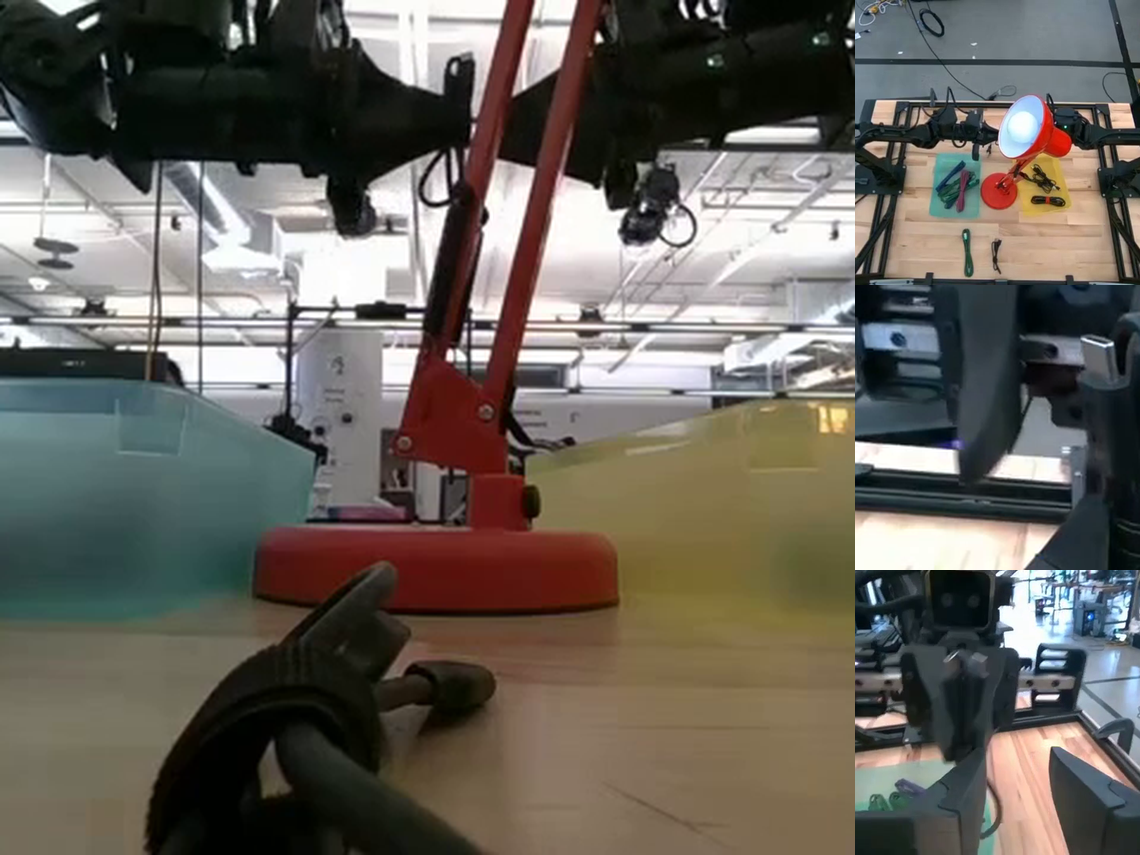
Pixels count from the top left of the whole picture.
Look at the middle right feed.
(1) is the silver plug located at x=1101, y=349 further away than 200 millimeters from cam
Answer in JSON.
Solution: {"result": false}
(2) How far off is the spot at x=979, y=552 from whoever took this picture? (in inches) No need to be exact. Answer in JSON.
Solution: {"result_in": 21}
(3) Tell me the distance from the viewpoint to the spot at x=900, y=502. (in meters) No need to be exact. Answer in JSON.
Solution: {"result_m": 0.61}
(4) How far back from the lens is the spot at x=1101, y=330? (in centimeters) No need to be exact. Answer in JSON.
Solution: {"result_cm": 18}
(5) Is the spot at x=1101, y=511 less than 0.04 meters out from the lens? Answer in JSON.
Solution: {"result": false}
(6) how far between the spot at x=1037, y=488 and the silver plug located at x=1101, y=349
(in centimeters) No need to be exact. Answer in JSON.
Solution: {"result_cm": 55}
